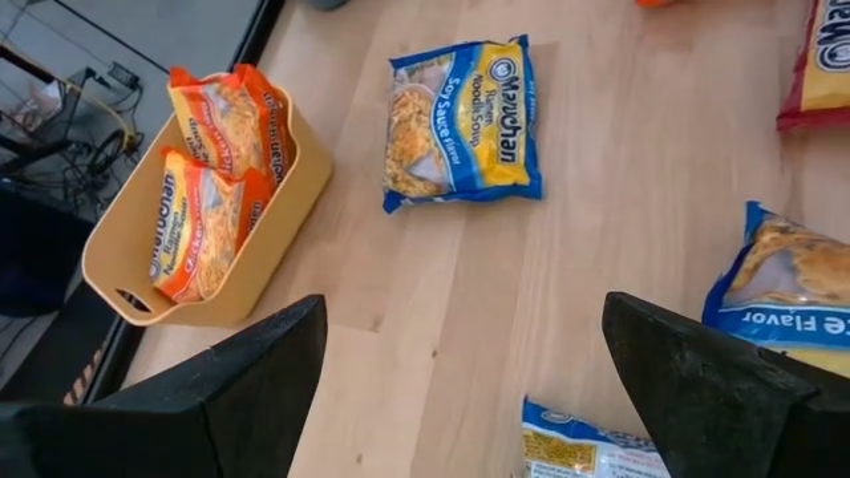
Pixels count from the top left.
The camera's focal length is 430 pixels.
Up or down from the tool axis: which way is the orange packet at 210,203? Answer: Down.
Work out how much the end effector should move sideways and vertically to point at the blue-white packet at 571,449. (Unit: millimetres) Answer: 57 millimetres right, 105 millimetres down.
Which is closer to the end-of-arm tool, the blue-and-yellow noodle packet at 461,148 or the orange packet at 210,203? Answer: The blue-and-yellow noodle packet.
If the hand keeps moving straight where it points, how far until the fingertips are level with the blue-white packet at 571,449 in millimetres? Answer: 61 millimetres.
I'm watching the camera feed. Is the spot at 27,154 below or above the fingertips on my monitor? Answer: Above.
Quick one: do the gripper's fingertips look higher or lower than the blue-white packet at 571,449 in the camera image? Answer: Higher.
